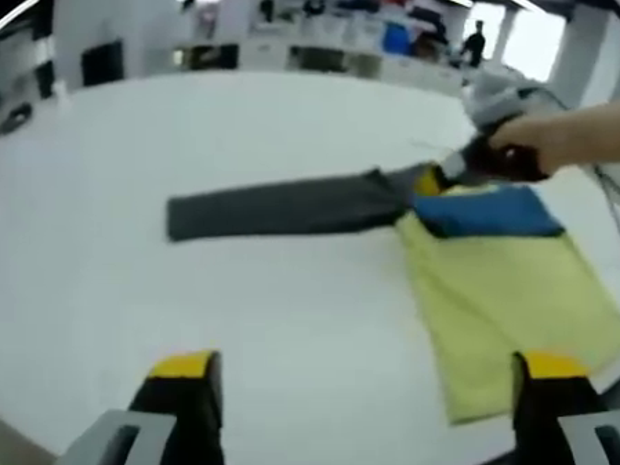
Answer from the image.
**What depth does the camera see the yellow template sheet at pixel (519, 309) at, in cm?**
27.1 centimeters

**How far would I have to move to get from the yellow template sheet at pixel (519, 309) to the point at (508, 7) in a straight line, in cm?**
636.7 centimeters

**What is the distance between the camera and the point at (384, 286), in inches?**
11.7 inches

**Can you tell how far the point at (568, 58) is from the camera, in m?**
2.450 meters

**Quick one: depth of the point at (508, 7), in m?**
3.376 meters

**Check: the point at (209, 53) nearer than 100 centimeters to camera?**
nope

